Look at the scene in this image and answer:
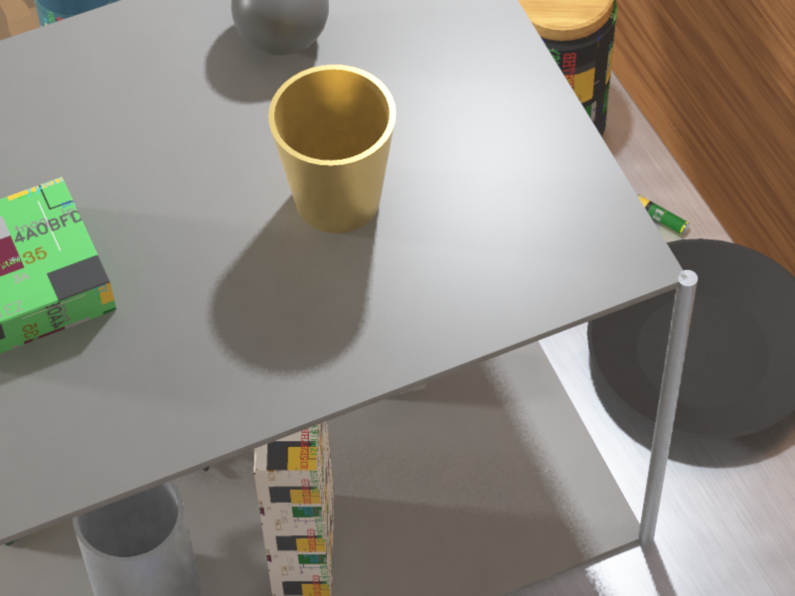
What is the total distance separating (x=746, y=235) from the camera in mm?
1923

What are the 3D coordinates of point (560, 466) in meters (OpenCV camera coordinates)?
(0.110, 0.113, 1.498)

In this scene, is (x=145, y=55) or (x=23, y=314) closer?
(x=23, y=314)

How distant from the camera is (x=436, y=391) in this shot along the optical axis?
5.025ft

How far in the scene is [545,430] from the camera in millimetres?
1513

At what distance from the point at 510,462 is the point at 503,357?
84 millimetres

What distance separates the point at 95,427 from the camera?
3.837 ft

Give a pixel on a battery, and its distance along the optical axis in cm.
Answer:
(665, 217), 160.4 cm

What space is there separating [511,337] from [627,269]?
0.078 meters

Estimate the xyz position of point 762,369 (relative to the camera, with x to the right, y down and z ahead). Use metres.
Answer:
(0.252, 0.049, 1.539)

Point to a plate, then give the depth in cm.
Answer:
(720,349), 154.8 cm

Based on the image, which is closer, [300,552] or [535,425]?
[300,552]

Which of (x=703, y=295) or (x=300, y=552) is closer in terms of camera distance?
(x=300, y=552)

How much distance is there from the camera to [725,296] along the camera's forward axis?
61.85 inches

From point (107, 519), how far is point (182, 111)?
285 mm

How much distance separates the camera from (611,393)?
1.508 metres

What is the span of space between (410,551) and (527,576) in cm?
7.8

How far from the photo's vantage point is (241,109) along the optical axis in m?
1.284

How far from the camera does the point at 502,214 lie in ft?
4.069
